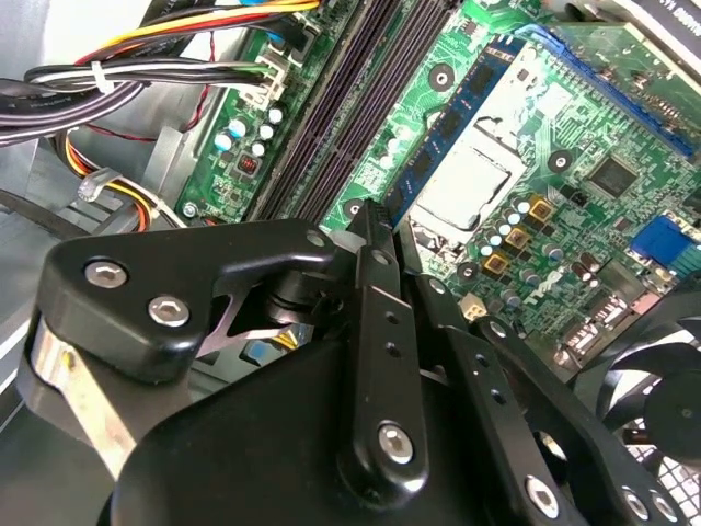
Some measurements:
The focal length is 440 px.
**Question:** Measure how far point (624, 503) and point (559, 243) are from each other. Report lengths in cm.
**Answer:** Approximately 18.1 cm.

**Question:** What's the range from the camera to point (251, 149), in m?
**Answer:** That's 0.200 m.

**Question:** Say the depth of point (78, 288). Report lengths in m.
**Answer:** That's 0.069 m.

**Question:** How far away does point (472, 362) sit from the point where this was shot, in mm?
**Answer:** It's roughly 96 mm from the lens.

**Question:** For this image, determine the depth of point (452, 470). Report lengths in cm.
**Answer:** About 7.4 cm.

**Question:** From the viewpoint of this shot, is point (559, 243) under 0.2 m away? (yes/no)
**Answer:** no

